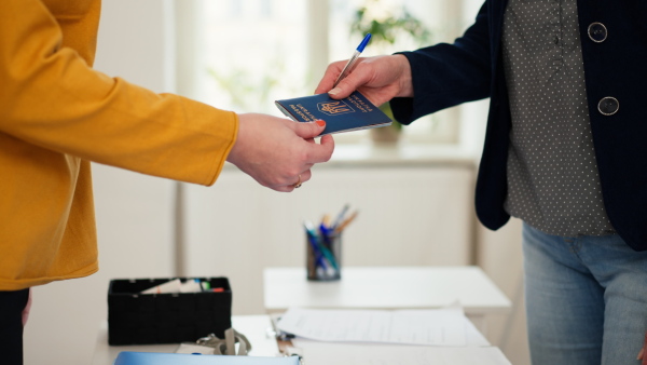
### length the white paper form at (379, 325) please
0.9 ft

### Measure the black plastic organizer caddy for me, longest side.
0.6 ft

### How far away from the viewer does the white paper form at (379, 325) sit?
5.3 ft

